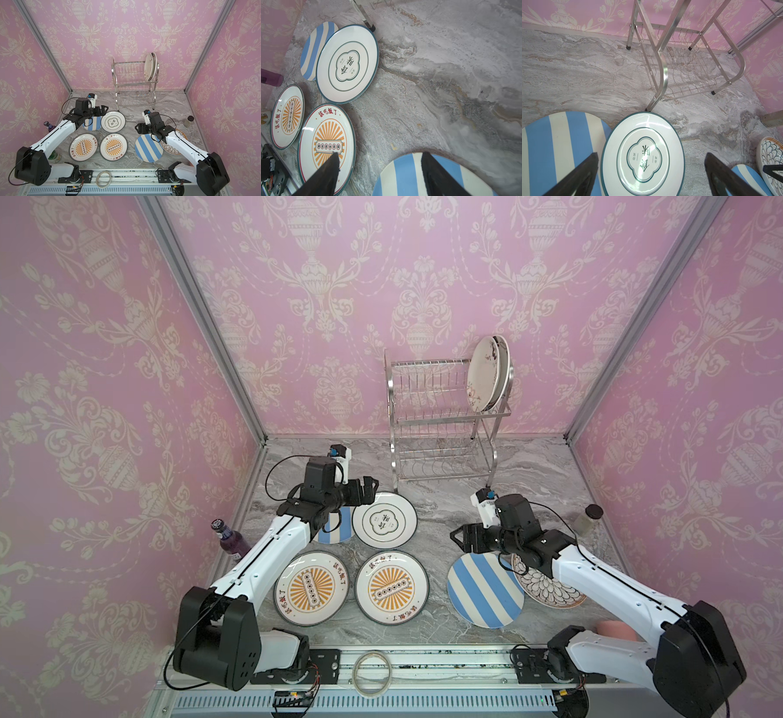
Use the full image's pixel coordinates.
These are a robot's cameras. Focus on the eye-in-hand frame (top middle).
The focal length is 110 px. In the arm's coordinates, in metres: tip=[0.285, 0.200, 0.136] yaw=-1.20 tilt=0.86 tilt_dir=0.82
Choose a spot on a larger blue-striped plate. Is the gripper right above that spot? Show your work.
Larger blue-striped plate: pixel (405, 176)
Spot straight below the gripper: (409, 143)
Offset right in the image ≈ -0.010 m
Offset up in the image ≈ -0.051 m
Image right, in the arm's axes = (cos(yaw), sin(yaw)) = (cos(-1.20), sin(-1.20)) = (0.362, -0.932)
Image up, in the arm's axes = (-sin(yaw), cos(yaw)) = (0.932, 0.362)
Move = offset right × image right + offset up × image up = -0.010 × (0.362, -0.932) + (-0.051) × (0.932, 0.362) = (-0.051, -0.009) m
New position = tip + move = (0.285, 0.200) + (-0.051, -0.009) = (0.234, 0.191) m
Length of the move = √((-0.051)² + (-0.009)²) = 0.052 m
Lined up (within 0.02 m)? 0.052 ≥ 0.02, so no
